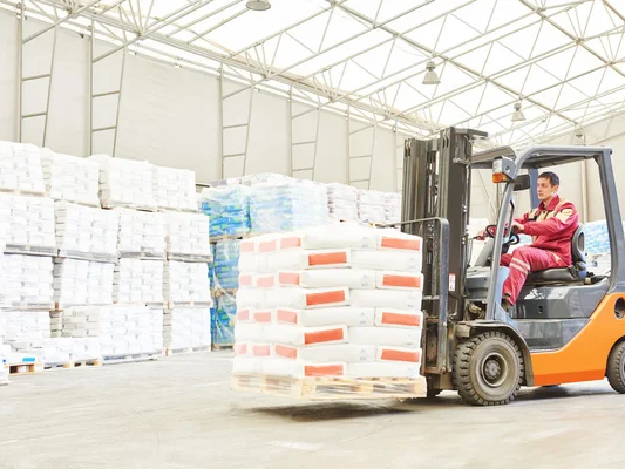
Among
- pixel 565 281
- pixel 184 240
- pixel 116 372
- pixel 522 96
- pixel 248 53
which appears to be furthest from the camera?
pixel 522 96

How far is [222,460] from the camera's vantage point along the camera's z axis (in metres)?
3.93

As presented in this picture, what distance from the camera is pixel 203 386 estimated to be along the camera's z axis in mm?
7828

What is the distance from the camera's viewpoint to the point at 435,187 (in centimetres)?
634

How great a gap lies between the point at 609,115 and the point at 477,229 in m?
8.68

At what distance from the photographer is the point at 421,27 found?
57.6ft

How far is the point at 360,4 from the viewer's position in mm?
16007

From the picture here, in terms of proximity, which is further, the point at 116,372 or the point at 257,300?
the point at 116,372

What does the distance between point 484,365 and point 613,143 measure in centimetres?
2071

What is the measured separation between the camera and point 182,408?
6147 millimetres

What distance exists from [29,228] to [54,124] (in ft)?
13.1

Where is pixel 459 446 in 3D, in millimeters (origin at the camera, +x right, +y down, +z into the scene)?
(757, 1093, 4230)

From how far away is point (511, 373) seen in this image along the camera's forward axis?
19.6 ft

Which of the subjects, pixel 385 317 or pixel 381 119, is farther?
pixel 381 119

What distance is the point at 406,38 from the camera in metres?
17.7

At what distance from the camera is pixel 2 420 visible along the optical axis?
5.71m

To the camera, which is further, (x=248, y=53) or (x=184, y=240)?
(x=248, y=53)

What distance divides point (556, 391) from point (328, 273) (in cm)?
289

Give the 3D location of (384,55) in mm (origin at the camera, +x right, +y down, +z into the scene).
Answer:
(1611, -4026, 18468)

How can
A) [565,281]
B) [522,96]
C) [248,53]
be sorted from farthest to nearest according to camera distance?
[522,96] > [248,53] > [565,281]

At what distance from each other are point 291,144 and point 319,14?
387 centimetres

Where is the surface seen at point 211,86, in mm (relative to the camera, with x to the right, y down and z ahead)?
(-2090, -3074, 17039)

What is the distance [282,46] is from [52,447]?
13.6 metres
